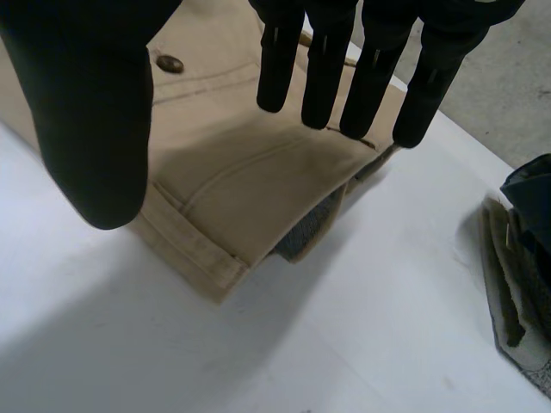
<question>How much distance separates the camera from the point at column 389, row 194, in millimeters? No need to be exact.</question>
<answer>291 mm</answer>
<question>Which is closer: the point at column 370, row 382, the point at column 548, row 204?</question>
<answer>The point at column 370, row 382</answer>
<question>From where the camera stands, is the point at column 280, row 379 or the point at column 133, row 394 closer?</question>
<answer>The point at column 133, row 394</answer>
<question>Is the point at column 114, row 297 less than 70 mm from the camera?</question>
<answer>No</answer>
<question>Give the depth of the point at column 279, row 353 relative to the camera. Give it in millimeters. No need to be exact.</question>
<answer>152 mm</answer>
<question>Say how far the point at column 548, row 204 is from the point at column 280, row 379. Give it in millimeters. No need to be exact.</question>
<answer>195 mm</answer>
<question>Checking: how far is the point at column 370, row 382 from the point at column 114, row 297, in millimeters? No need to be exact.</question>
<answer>125 mm</answer>
